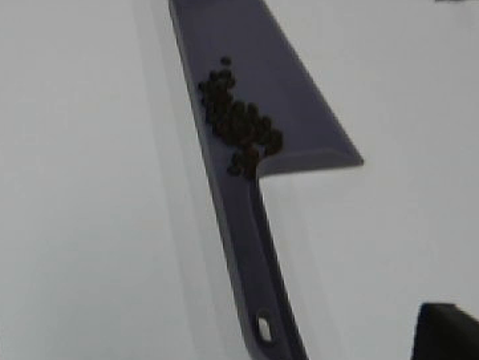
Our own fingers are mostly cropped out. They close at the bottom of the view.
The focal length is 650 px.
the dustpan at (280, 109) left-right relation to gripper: right
